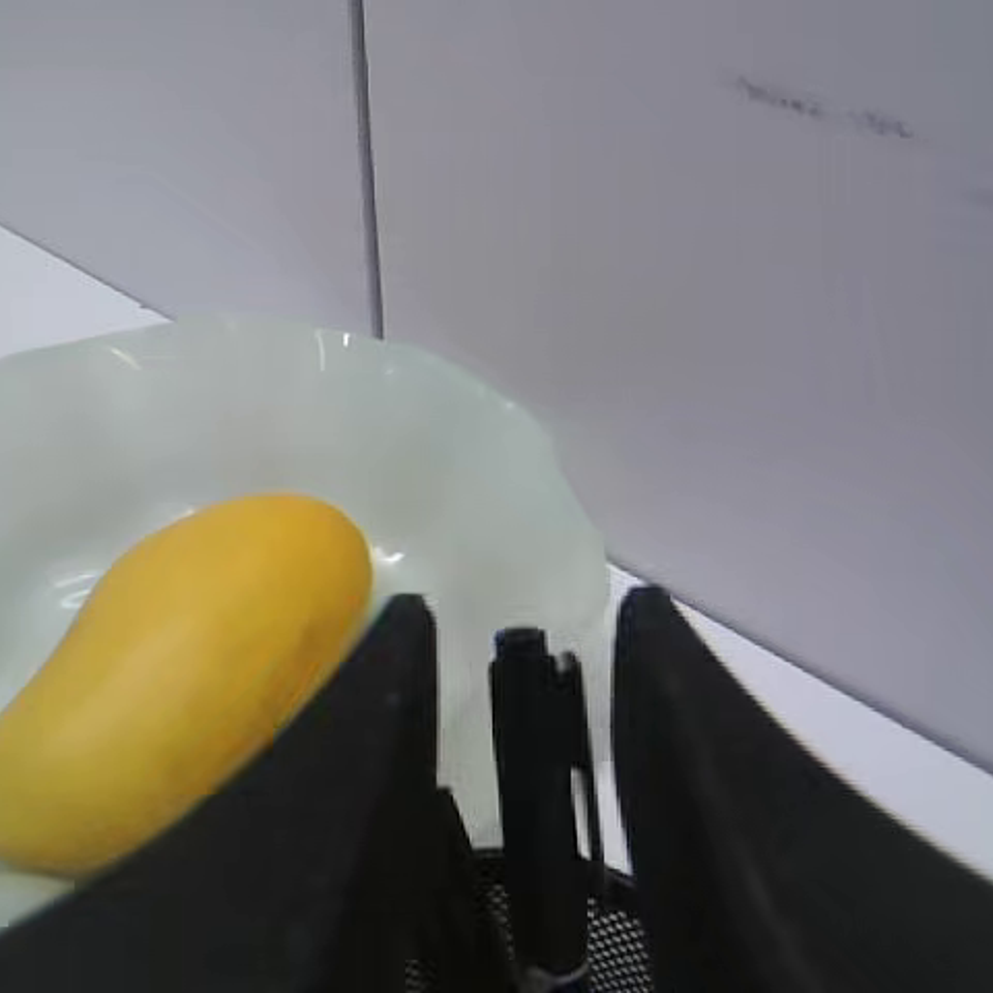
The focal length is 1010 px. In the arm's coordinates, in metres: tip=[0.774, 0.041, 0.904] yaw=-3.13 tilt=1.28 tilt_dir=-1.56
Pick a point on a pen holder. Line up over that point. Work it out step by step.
Pen holder: pixel (613, 942)
Spot straight below the gripper: (532, 671)
Offset right in the picture ≈ 0.020 m
Offset up in the picture ≈ 0.021 m (as if seen from straight overhead; perspective puts the point's pixel below the landing spot)
Picture right, in the arm's axes = (cos(yaw), sin(yaw)) = (cos(-3.13), sin(-3.13)) = (-1.000, -0.012)
Picture up, in the arm's axes = (-sin(yaw), cos(yaw)) = (0.012, -1.000)
Move = offset right · picture right + offset up · picture up = 0.020 · (-1.000, -0.012) + 0.021 · (0.012, -1.000) = (-0.020, -0.021) m
New position = tip + move = (0.774, 0.041) + (-0.020, -0.021) = (0.754, 0.020) m
Length of the move = √((-0.020)² + (-0.021)²) = 0.029 m
Lined up to begin with (within 0.02 m)? 0.029 ≥ 0.02, so no
